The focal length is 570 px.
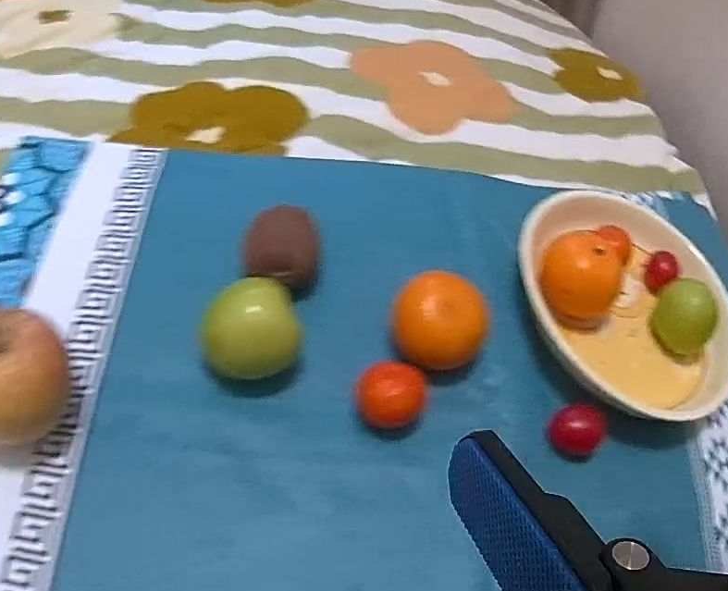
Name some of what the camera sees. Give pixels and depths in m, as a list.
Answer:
- brown kiwi (282, 246): 0.339 m
- teal cloth (264, 582): 0.250 m
- small orange (390, 394): 0.296 m

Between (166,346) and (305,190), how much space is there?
0.551ft

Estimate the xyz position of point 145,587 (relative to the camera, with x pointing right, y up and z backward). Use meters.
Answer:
(-0.096, -0.143, -0.234)

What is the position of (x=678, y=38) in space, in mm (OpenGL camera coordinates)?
(752, 542, -1055)

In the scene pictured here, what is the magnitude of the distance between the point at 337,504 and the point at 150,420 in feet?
0.361

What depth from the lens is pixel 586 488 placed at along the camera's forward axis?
0.313 m

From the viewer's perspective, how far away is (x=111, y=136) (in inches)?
27.94

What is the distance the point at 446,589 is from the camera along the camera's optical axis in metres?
0.264

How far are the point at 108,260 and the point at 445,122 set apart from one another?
2.057ft

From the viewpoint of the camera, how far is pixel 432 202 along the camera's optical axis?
0.441 metres

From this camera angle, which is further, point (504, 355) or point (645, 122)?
point (645, 122)

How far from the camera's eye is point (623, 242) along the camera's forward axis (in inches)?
15.83

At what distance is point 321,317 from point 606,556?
28.5 centimetres

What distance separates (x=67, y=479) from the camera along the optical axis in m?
0.255

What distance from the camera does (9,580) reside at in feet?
0.703

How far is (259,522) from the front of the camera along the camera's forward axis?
0.878ft

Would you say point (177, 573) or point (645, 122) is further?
point (645, 122)

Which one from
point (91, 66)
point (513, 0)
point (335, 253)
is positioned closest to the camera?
point (335, 253)
